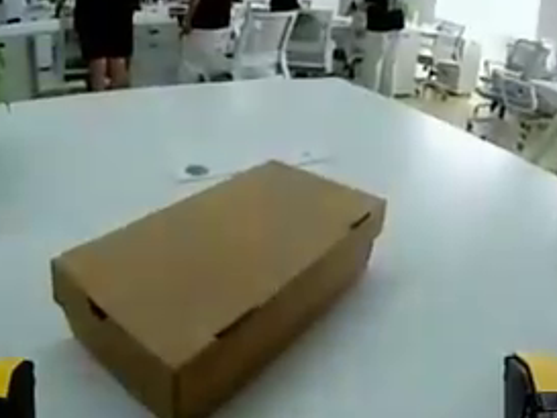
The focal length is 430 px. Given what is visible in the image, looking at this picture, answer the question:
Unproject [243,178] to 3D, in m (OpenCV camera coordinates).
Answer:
(-0.038, -0.033, 0.471)

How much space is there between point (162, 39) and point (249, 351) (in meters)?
3.07

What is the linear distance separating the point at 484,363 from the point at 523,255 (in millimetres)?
230

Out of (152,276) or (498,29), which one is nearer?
(152,276)

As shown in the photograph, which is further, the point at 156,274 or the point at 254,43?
the point at 254,43

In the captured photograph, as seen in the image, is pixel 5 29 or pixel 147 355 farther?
pixel 5 29

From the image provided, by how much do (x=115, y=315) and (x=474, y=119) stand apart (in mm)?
4254

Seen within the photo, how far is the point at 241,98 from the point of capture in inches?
43.06

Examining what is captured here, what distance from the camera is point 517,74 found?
354.1 centimetres

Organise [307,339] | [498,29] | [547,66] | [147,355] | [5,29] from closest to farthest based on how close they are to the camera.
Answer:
[147,355], [307,339], [5,29], [547,66], [498,29]

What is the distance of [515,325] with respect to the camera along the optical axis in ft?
1.35

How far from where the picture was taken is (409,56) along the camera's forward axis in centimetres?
410.3

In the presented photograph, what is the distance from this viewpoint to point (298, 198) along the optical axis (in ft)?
1.44

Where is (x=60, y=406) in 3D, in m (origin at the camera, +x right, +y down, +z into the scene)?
(-0.175, 0.165, 0.292)

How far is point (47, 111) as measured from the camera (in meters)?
0.93

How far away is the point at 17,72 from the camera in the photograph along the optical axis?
8.865ft

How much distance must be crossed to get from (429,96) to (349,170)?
4.22m

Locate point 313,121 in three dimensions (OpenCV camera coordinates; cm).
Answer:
(8.0, -20.0, 97.2)

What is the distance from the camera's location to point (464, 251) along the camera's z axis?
21.13 inches

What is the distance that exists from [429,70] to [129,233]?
16.504ft

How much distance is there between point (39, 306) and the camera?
387mm

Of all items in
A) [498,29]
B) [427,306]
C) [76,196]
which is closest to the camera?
[427,306]

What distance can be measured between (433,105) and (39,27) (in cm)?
382.0
